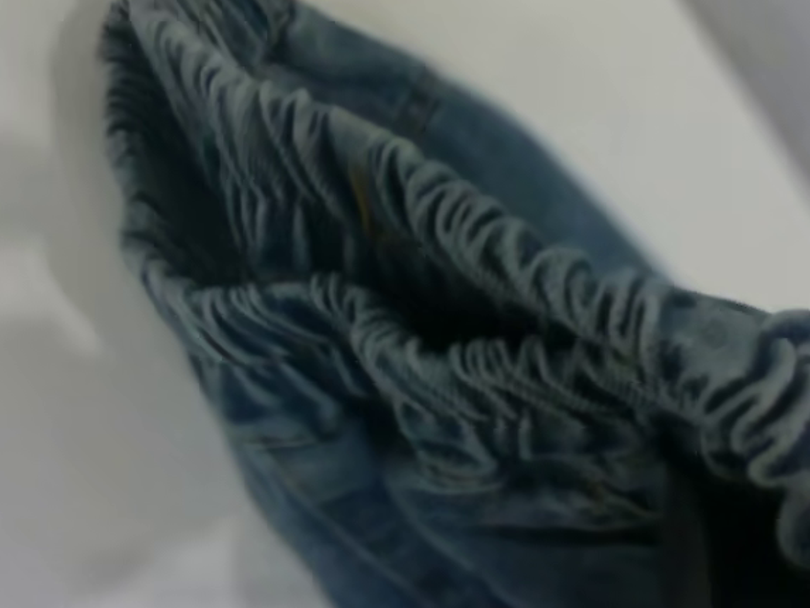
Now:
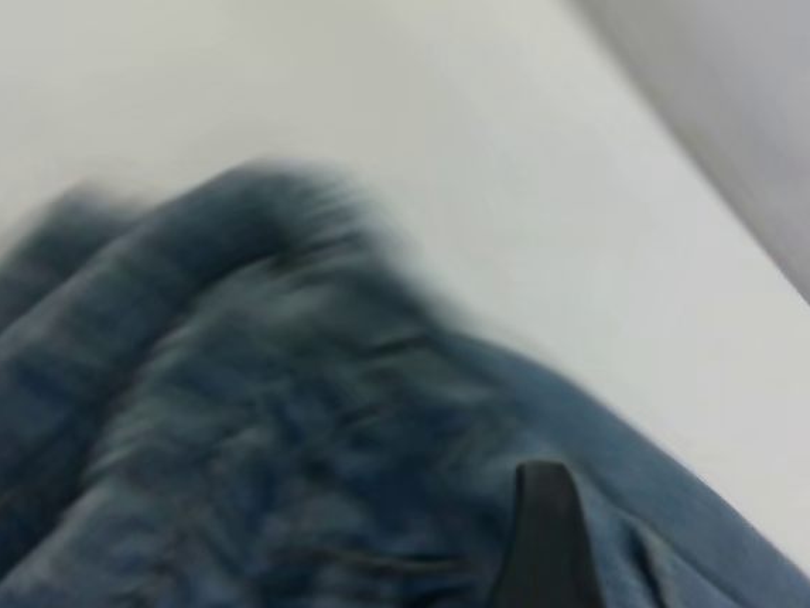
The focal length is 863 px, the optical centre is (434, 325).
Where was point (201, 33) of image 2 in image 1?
out of view
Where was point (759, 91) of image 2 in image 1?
out of view
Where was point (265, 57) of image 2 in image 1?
out of view
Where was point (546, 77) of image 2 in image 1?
out of view
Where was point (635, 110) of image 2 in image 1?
out of view
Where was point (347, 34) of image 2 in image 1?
out of view
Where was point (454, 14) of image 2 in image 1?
out of view
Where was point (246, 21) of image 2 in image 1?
out of view
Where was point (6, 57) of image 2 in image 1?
out of view
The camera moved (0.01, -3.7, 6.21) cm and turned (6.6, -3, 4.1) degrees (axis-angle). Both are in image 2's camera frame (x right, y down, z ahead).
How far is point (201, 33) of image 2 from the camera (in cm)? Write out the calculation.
In image 1: out of view, so can't triangulate
Depth by eye ≈ 22.6 cm
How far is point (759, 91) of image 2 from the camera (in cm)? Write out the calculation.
In image 1: out of view, so can't triangulate
Depth by eye ≈ 31.4 cm
